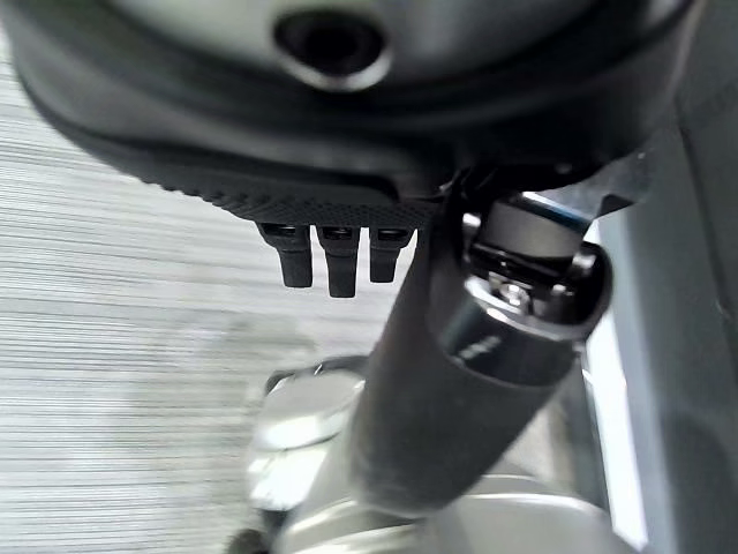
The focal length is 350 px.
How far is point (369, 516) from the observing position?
0.481 ft

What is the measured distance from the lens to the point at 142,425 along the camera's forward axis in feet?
1.662

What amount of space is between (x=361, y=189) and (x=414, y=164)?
0.037 feet

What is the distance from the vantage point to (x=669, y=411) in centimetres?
55.0

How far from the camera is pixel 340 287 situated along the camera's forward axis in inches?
7.36

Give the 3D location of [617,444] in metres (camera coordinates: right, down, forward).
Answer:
(0.362, 0.240, 0.547)

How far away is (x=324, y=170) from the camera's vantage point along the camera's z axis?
0.059m

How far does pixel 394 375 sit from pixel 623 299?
62.2 cm

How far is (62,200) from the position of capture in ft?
1.744

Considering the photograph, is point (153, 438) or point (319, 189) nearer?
point (319, 189)

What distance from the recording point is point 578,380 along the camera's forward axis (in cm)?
65.8

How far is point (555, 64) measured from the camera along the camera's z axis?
0.146 feet

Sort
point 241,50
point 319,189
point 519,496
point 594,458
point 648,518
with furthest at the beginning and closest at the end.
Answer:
point 594,458 > point 648,518 > point 519,496 > point 319,189 > point 241,50

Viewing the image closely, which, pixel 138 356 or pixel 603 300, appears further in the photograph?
pixel 138 356

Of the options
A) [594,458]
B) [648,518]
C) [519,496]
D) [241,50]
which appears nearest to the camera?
[241,50]

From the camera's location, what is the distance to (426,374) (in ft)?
0.230

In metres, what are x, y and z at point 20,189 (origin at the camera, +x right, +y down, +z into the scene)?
(-0.549, -0.152, 0.518)

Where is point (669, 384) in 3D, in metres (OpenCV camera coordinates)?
(0.454, 0.150, 0.560)

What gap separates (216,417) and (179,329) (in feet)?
0.479

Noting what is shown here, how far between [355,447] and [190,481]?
0.543m

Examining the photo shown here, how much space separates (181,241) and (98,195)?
140 mm

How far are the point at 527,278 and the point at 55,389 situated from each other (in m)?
0.662
